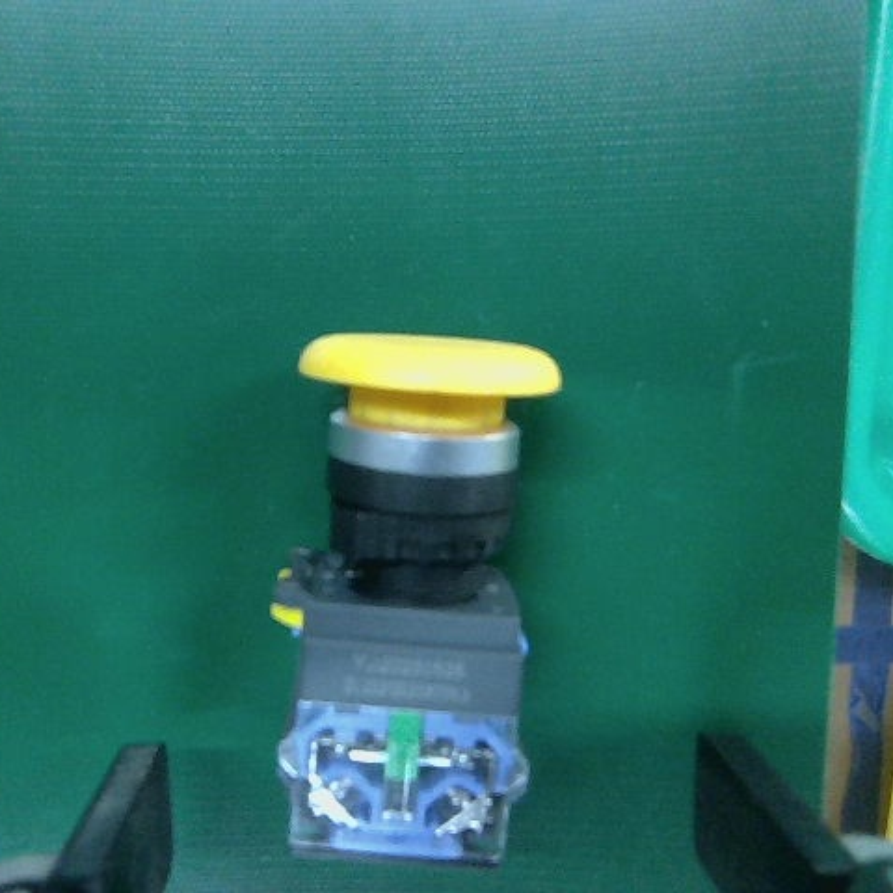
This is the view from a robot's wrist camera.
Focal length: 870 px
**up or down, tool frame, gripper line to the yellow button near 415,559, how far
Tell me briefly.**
It's 4.6 cm up.

